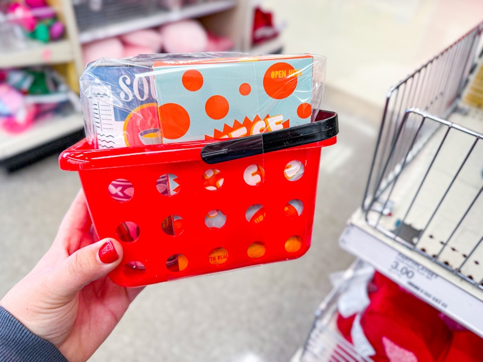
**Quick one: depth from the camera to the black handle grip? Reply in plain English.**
Looking through the camera, the black handle grip is about 34.8 cm away.

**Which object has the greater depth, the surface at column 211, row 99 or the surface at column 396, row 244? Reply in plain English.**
Between the surface at column 211, row 99 and the surface at column 396, row 244, the greater distance from the camera belongs to the surface at column 396, row 244.

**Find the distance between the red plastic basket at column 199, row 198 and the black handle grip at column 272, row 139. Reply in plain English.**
A straight line from the red plastic basket at column 199, row 198 to the black handle grip at column 272, row 139 would be 6.7 cm long.

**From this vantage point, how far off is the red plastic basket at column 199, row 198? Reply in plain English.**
The red plastic basket at column 199, row 198 sits 37.3 cm from the camera.

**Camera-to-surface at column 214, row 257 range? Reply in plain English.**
The surface at column 214, row 257 sits 40.6 cm from the camera.

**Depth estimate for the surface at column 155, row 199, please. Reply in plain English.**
The surface at column 155, row 199 is at a depth of 36.4 cm.

